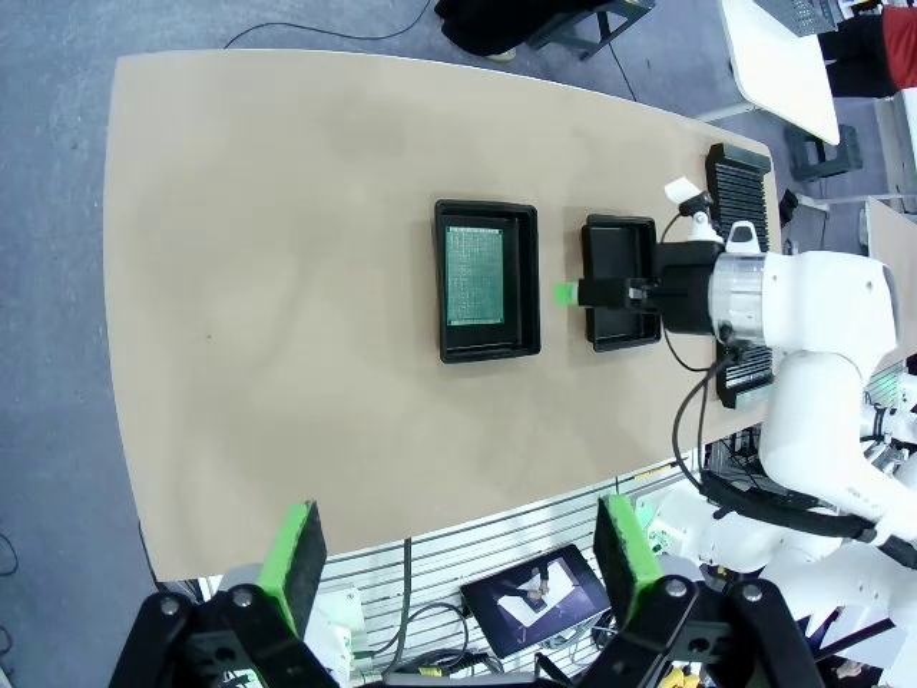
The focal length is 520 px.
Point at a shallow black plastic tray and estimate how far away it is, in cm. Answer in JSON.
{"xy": [510, 337], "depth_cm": 65.9}
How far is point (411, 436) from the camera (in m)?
0.611
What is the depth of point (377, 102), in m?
0.554
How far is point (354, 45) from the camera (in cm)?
137.1
